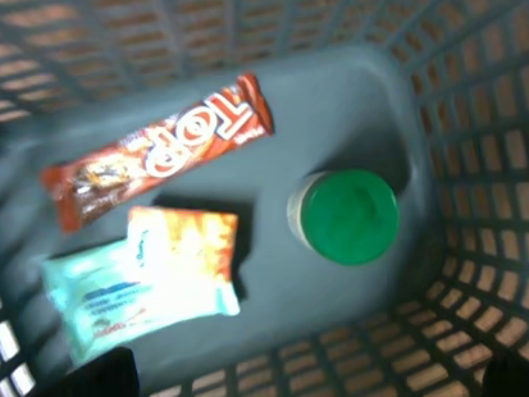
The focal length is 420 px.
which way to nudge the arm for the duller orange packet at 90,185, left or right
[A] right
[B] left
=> B
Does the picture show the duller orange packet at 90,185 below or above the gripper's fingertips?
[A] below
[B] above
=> B
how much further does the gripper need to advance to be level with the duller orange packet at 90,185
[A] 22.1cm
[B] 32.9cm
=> A
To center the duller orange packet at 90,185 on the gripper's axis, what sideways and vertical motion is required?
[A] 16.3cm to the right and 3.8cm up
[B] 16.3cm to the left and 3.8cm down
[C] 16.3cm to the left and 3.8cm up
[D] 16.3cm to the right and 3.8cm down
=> B
